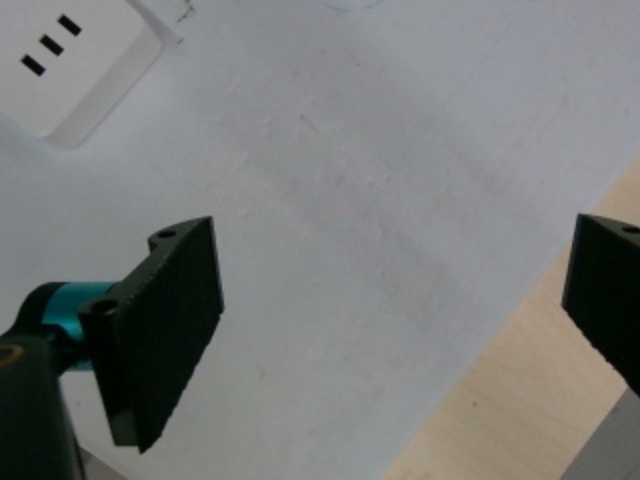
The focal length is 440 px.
**Range to the surface at (149, 171) in millimetres? Digits only.**
267

**distance camera the surface at (495, 157)
Use millimetres. Digits only.**
278

**Give me the range from the camera to the surface at (455, 455). Use millimetres. Digits only.**
301

**Find the distance between the surface at (293, 53) and the camera. Use millimetres. Digits only.**
270

**Say how far the surface at (455, 455) is from the surface at (293, 53). Use millimetres. Digits only.**
293

